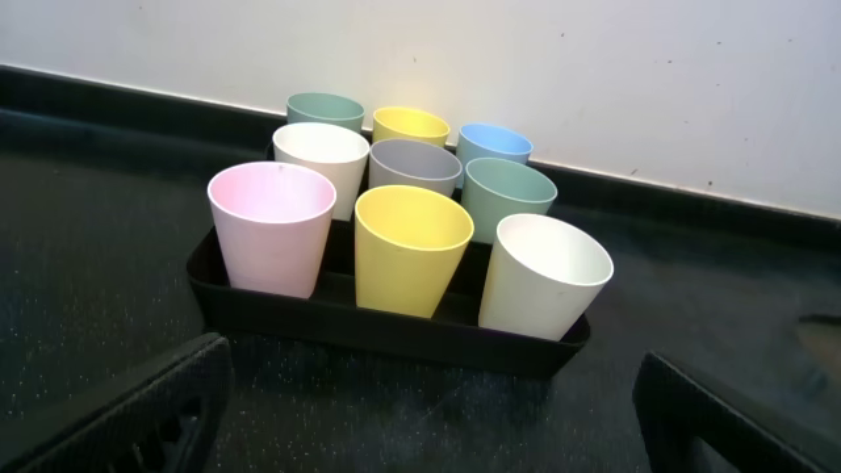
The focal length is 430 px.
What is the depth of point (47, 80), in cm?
43.8
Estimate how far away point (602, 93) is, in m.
0.484
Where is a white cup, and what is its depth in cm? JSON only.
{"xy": [553, 248], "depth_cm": 29.1}
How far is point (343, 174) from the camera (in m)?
0.328
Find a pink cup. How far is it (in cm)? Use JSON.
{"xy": [272, 197], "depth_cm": 29.8}
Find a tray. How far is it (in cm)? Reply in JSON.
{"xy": [442, 339], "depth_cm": 27.9}
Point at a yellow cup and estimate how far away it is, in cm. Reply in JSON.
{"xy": [413, 224], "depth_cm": 31.2}
